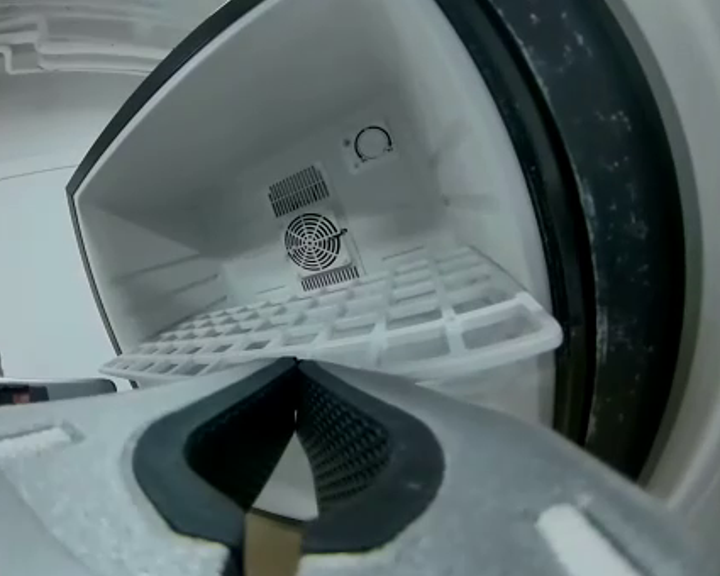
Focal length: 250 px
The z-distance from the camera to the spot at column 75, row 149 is 989 mm.
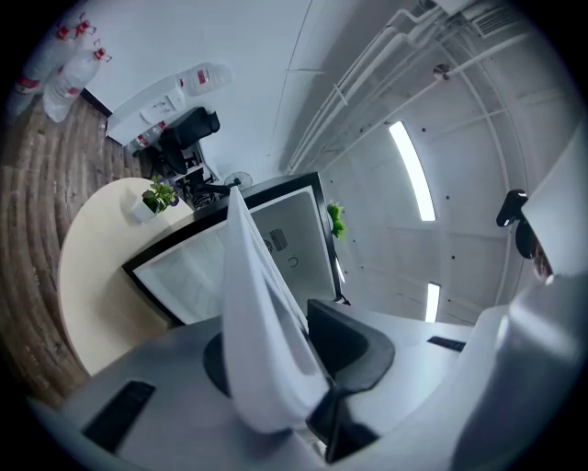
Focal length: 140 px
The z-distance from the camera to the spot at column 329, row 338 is 73 mm.
